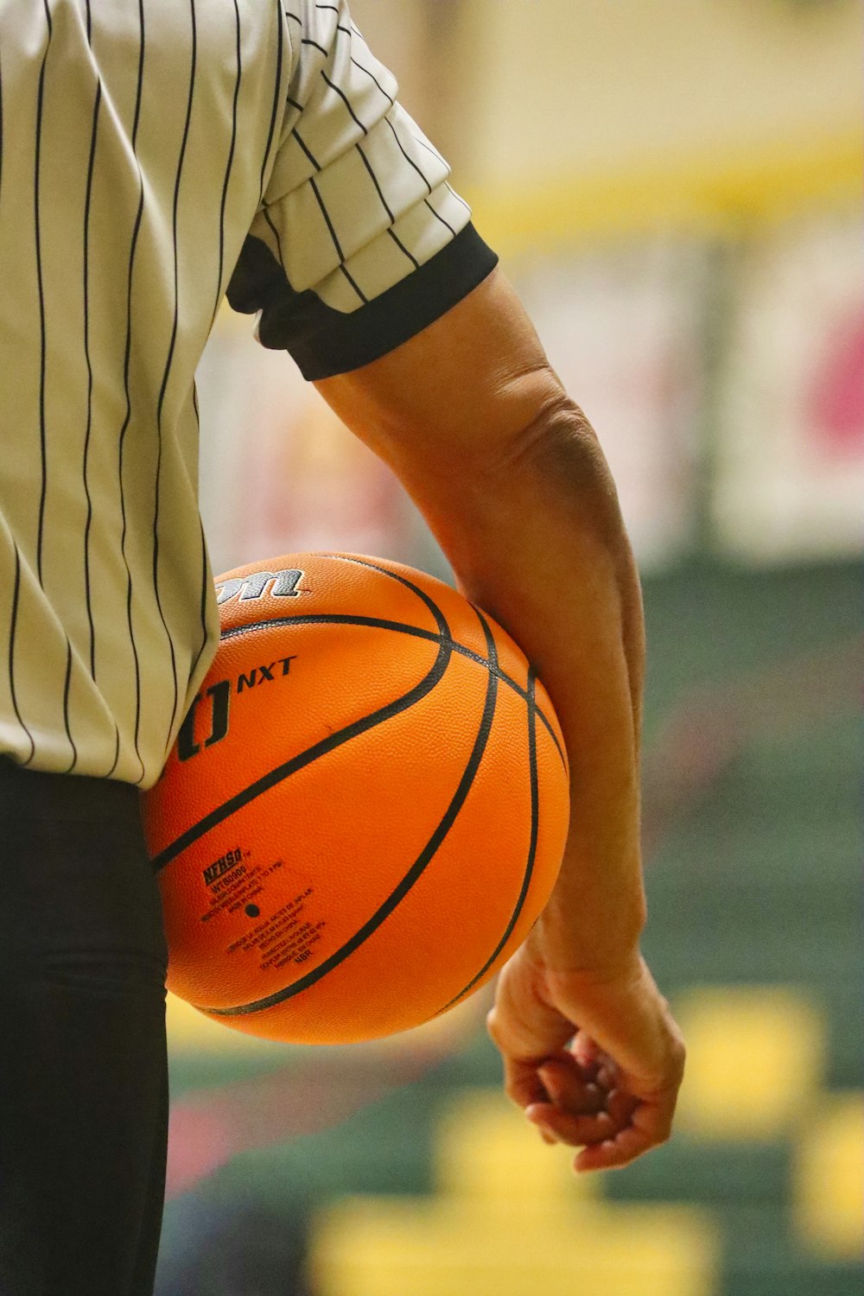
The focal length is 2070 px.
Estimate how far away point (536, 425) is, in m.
1.012
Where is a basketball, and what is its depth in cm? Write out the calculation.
Pixel: (352, 803)
Edge pixels: (306, 1039), (399, 565)
Apparent size = √((399 − 306)² + (1039 − 565)²) = 483 px
Actual size ≈ 23.5 cm
Distance = focal length × actual size / apparent size = 2070 × 23.5 / 483 = 100.7 cm
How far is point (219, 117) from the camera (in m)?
0.886
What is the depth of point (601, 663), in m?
1.081
